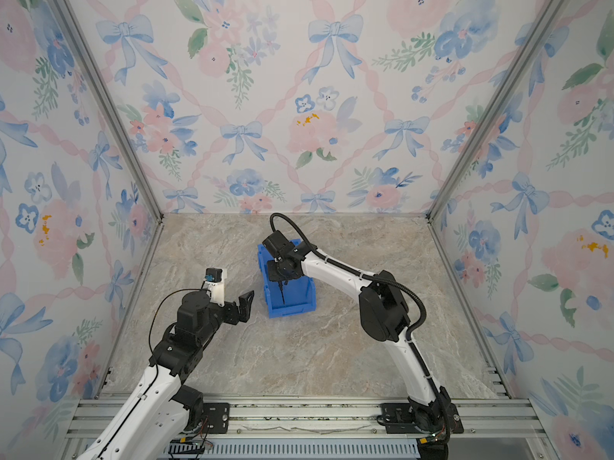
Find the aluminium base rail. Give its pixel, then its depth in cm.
(251, 418), 76.9 cm
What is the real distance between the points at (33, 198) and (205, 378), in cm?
61.2
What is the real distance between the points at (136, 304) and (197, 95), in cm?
71.2
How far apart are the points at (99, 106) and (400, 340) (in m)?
1.041
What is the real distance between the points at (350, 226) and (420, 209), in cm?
33.1
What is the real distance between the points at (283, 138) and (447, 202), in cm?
71.7
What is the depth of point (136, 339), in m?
0.891
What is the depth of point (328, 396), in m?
0.803
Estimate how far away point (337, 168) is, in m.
1.088
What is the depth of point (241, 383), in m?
0.816
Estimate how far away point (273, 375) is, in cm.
82.6
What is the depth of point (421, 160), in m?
1.050
